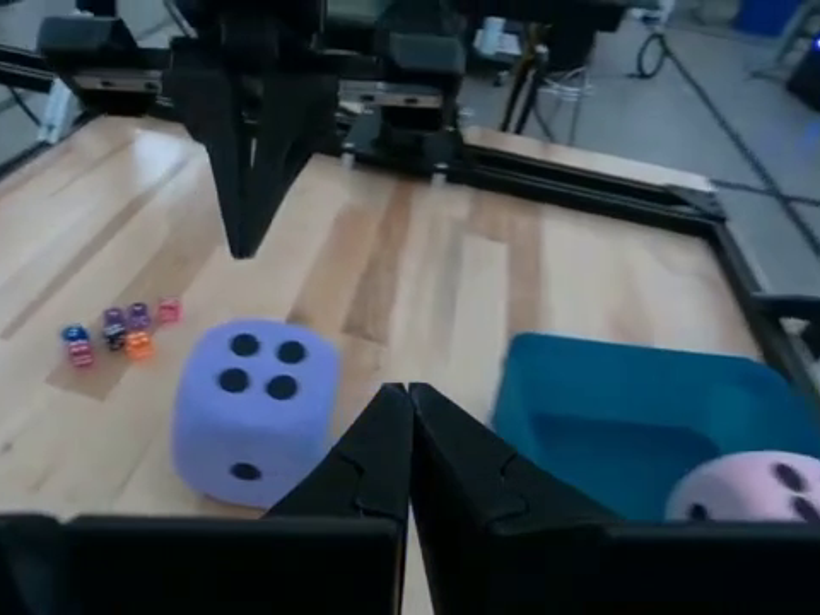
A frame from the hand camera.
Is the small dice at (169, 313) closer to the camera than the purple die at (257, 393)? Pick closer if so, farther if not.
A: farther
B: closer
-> A: farther
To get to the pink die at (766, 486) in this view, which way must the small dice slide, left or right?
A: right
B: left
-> A: right
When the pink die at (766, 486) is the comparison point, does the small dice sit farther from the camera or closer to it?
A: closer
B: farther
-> B: farther
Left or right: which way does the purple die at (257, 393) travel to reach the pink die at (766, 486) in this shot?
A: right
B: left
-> A: right
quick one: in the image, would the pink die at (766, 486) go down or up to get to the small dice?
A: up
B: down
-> A: up
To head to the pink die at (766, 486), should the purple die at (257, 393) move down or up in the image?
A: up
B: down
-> B: down
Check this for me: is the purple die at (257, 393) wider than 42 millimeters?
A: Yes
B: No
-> A: Yes
